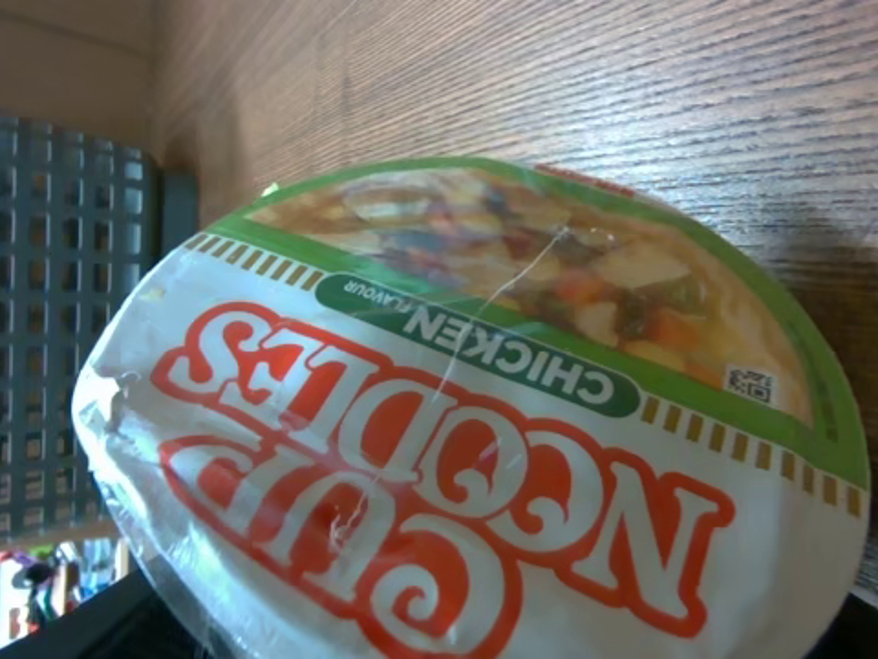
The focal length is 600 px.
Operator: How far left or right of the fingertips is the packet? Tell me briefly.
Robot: Maybe 0.1cm to the left.
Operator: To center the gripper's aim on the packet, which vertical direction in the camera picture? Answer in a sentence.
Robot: Head up to aim at the packet.
